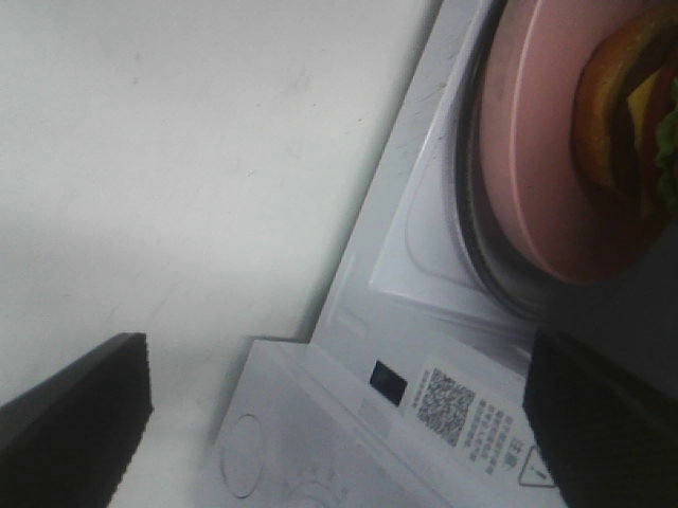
the burger near column 630, row 115 range from camera	0.291m
camera-nearest of the spot at column 624, row 203 and the spot at column 379, row 416	The spot at column 379, row 416
distance camera to the plate near column 531, row 160	0.302m
the spot at column 197, row 399 range from camera	0.283m
nearer of the spot at column 122, row 436 and the spot at column 216, row 330	The spot at column 122, row 436
the spot at column 558, row 274 camera depth	0.289m
camera range to the spot at column 271, row 36	0.256m
